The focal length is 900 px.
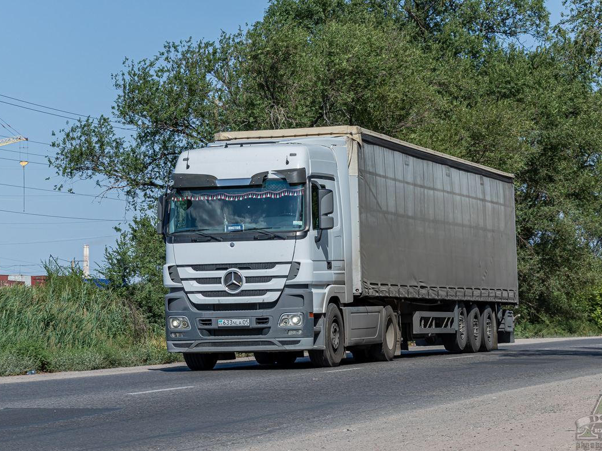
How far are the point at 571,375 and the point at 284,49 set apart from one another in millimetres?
18640

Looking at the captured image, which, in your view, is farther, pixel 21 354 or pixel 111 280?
pixel 111 280

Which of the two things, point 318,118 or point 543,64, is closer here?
point 318,118

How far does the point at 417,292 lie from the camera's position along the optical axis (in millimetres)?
18593

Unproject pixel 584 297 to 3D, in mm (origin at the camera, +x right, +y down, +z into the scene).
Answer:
(16303, 4167, 51765)

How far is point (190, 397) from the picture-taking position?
11.0m

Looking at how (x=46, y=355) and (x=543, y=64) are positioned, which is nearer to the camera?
(x=46, y=355)

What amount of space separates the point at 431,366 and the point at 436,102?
53.9ft

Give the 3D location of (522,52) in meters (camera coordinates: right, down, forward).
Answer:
(11.07, -8.63, 44.86)

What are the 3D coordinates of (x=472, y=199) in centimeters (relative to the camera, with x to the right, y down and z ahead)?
(426, -66, 2229)

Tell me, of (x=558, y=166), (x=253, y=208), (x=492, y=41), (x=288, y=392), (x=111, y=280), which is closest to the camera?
(x=288, y=392)

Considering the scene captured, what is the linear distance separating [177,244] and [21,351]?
4.71 meters

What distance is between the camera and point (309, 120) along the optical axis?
98.5 feet

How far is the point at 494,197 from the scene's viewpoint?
2386 centimetres

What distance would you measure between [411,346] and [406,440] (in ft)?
72.3

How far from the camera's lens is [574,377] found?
44.6 feet

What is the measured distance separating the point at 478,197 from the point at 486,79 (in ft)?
68.0

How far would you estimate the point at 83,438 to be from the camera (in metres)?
7.76

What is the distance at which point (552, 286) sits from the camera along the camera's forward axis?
39.1 meters

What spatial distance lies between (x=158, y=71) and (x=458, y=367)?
18965 mm

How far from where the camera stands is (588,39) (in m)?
17.9

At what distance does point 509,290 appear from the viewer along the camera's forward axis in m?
24.2

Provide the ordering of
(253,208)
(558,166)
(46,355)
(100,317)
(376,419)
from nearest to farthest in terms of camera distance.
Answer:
(376,419) → (253,208) → (46,355) → (100,317) → (558,166)
